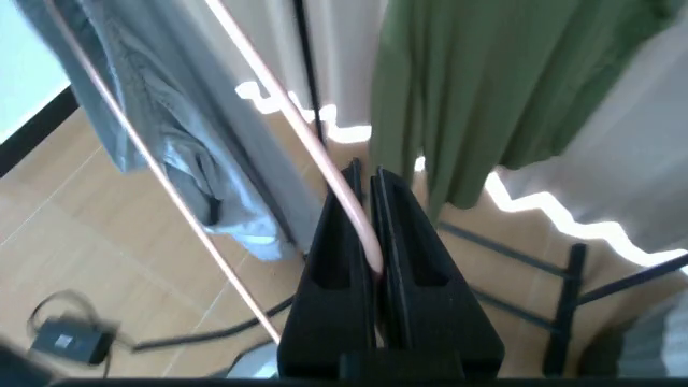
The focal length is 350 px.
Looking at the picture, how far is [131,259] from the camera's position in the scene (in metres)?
1.128

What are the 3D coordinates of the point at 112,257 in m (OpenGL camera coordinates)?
(-0.763, -0.208, -1.138)

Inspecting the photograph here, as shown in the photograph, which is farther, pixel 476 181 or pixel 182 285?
pixel 182 285

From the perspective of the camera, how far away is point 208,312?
103.7cm

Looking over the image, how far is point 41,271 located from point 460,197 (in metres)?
1.352

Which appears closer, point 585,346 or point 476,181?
point 476,181

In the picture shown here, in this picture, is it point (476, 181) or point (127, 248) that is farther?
point (127, 248)

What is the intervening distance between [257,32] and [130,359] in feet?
3.270

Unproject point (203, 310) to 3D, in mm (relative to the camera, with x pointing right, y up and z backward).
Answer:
(-416, -349, -1040)

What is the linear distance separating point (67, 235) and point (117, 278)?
0.276m

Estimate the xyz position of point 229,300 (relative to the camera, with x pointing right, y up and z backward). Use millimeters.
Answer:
(-339, -321, -1045)

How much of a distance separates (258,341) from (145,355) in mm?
339

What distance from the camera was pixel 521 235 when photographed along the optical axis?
3.463 ft

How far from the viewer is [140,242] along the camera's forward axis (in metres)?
1.149

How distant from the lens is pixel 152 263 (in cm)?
111.6

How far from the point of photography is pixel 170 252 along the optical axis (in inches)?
44.30

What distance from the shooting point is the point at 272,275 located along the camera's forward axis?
3.467ft

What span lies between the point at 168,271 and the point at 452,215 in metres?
0.930

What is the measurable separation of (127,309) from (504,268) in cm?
116.1

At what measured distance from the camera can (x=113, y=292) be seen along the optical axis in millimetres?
1088

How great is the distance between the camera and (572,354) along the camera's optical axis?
0.892 m
